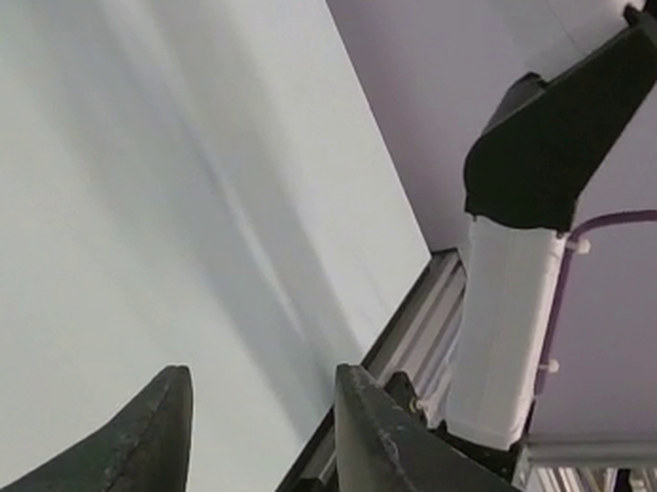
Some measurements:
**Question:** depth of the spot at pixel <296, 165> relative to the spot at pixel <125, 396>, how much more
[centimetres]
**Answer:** 20.5 cm

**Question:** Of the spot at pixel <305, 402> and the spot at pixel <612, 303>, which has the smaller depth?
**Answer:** the spot at pixel <305, 402>

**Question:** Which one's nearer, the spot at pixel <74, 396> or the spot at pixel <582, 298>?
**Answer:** the spot at pixel <74, 396>

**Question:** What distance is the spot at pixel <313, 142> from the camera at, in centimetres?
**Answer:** 68.2 cm

